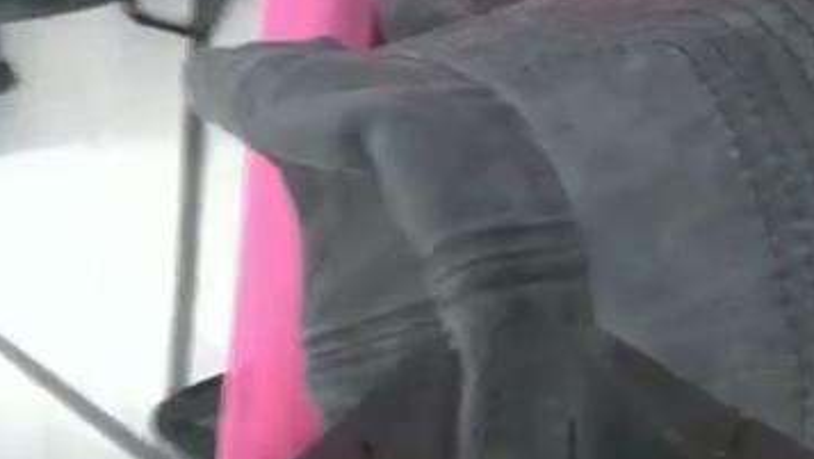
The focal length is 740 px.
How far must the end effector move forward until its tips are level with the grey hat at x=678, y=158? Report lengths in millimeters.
36 mm
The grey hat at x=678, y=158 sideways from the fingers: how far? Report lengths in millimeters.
34 mm right
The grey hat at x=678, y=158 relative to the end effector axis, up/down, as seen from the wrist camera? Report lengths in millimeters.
20 mm up
